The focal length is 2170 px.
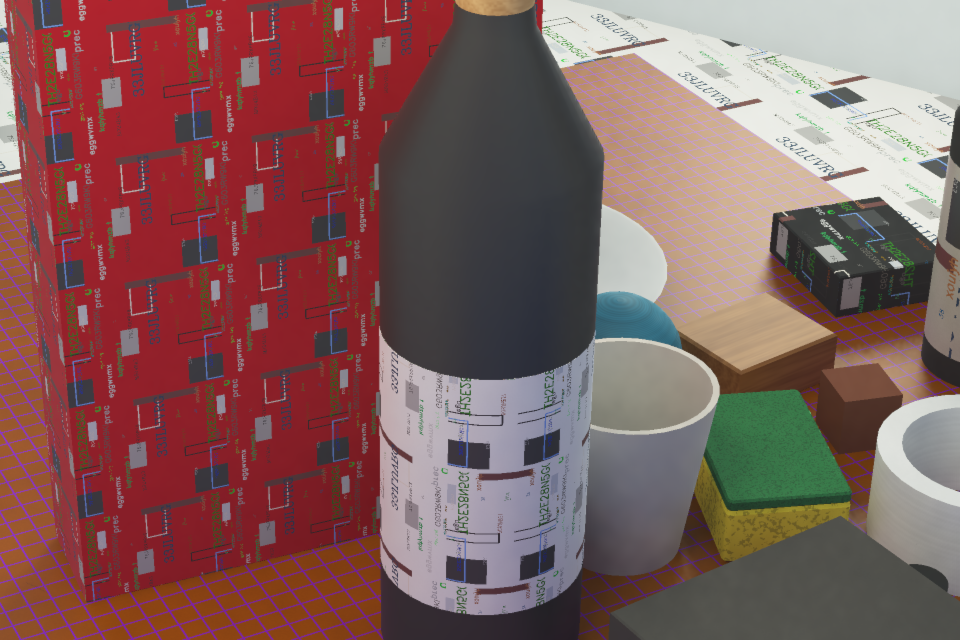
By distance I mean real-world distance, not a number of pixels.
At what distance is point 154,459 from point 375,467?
10.8 centimetres

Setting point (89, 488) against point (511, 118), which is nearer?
point (511, 118)

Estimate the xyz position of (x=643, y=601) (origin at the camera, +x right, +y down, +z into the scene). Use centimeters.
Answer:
(6.8, 11.7, 90.6)

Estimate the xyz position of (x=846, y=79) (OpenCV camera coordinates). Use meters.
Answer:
(0.645, -0.423, 3.818)

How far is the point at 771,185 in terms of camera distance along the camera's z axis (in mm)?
1344

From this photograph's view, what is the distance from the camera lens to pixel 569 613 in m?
0.93

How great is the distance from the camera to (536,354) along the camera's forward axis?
0.84m

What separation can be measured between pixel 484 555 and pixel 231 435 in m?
0.14

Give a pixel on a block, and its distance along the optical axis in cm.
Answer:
[760,346], 112.0 cm

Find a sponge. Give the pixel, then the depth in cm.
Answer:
(766, 473), 100.7 cm

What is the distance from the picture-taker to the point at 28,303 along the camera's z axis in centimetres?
120.1

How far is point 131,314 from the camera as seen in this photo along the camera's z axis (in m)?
0.91

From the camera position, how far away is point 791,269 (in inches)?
49.00

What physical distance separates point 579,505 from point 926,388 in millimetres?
306

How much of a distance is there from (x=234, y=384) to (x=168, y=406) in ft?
0.10

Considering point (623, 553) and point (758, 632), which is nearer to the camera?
point (758, 632)

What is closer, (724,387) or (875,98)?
(724,387)

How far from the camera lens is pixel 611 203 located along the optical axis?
1319mm

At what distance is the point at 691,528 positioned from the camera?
102.9 cm
